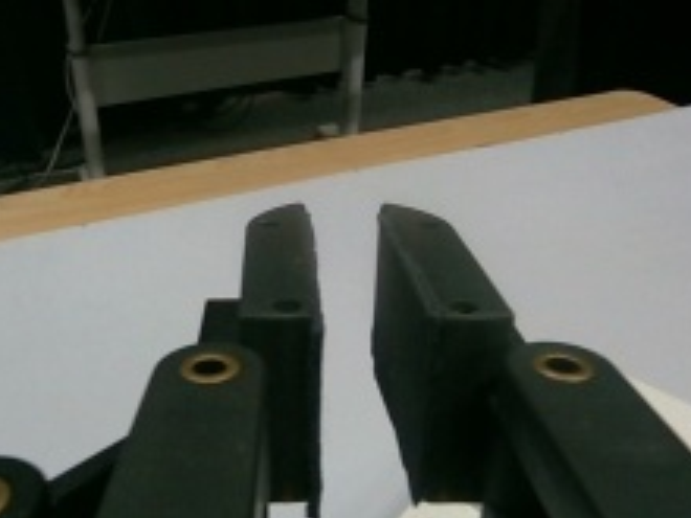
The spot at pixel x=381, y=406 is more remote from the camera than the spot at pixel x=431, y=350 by 0.238 metres.
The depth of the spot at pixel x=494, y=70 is 3.169 metres.
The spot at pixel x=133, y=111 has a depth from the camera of 2.505 metres.
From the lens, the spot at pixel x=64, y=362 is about 0.330 metres away.
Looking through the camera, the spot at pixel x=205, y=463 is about 0.059 metres away.
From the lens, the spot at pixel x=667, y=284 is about 0.422 metres away.
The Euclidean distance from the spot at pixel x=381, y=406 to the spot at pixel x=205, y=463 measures 0.267 metres.
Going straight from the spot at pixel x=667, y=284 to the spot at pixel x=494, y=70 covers 2.916 metres.
